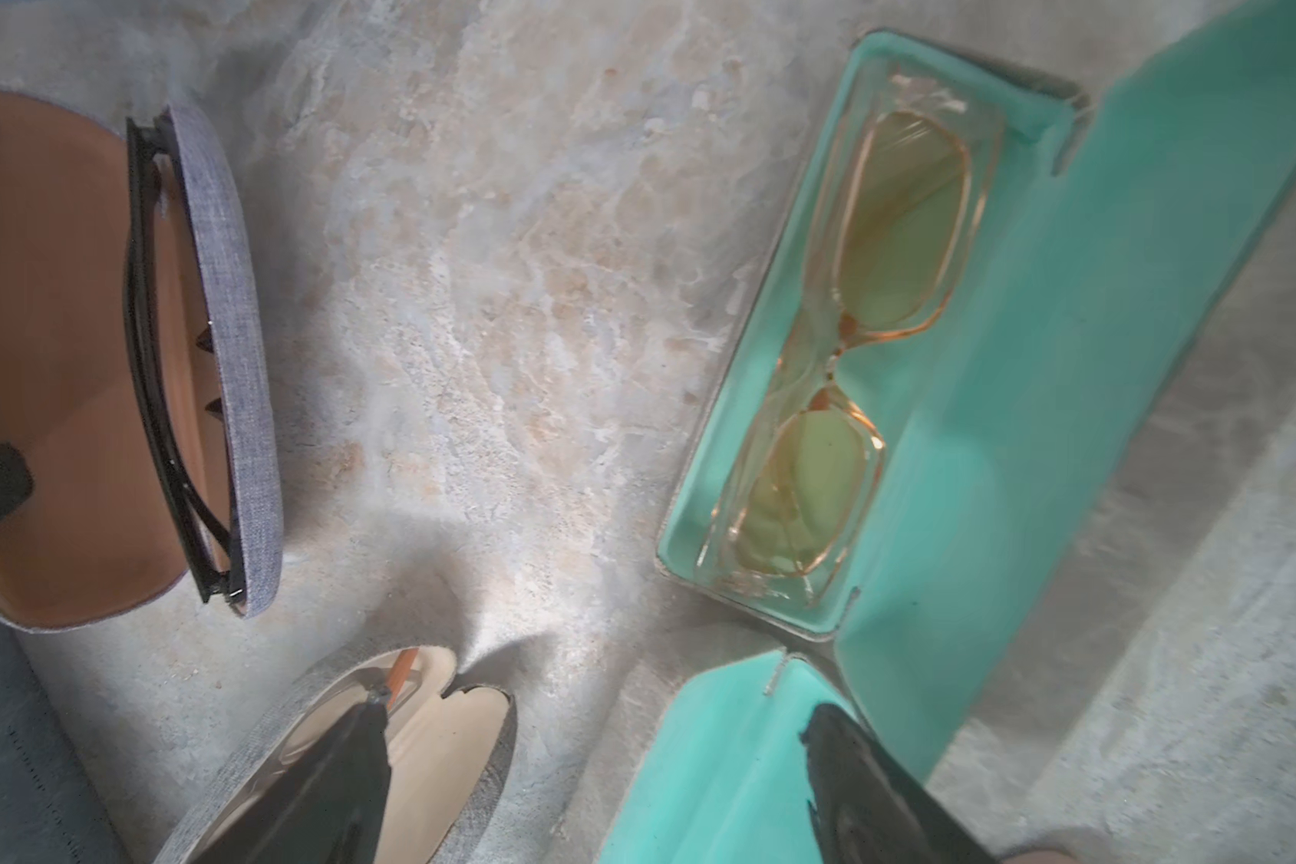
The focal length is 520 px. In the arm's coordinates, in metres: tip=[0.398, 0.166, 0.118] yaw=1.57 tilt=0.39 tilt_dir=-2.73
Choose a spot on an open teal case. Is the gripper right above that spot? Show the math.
Open teal case: pixel (1072, 344)
Spot straight below the gripper: (641, 536)
Gap right in the image ≈ 0.097 m
Gap up in the image ≈ 0.065 m
Image right, in the arm's axes = (cos(yaw), sin(yaw)) = (cos(1.57), sin(1.57)) = (0.001, 1.000)
Image up, in the arm's axes = (-sin(yaw), cos(yaw)) = (-1.000, 0.001)
Move = gap right * image right + gap up * image up = 0.097 * (0.001, 1.000) + 0.065 * (-1.000, 0.001) = (-0.065, 0.097) m
Target = tip + move = (0.398, 0.166) + (-0.065, 0.097) = (0.333, 0.263) m
Length of the move = sqrt((-0.065)^2 + 0.097^2) = 0.117 m
Lined up (within 0.02 m)? 0.117 >= 0.02, so no
